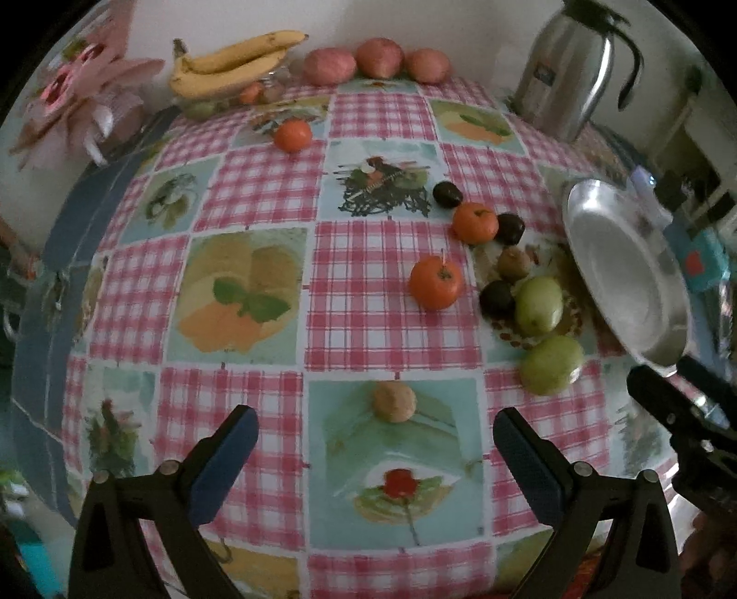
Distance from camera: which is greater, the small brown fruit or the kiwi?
kiwi
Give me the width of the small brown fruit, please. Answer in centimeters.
2.7
